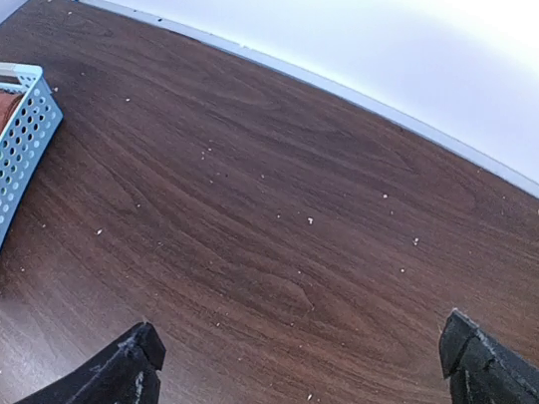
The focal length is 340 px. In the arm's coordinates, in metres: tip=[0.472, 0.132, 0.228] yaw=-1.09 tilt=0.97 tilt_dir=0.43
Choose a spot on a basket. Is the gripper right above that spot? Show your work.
Basket: pixel (8, 167)
Spot straight below the gripper: (286, 351)
Gap right in the picture ≈ -0.319 m
Gap up in the picture ≈ 0.152 m
Picture right, in the arm's axes = (cos(yaw), sin(yaw)) = (cos(-1.09), sin(-1.09)) = (0.462, -0.887)
Picture up, in the arm's axes = (-sin(yaw), cos(yaw)) = (0.887, 0.462)
Move = gap right * picture right + gap up * picture up = -0.319 * (0.462, -0.887) + 0.152 * (0.887, 0.462) = (-0.013, 0.353) m
Target = tip + move = (0.472, 0.132) + (-0.013, 0.353) = (0.459, 0.485) m
Length of the move = sqrt((-0.013)^2 + 0.353^2) = 0.353 m
Lined up (within 0.02 m)? 0.353 >= 0.02, so no
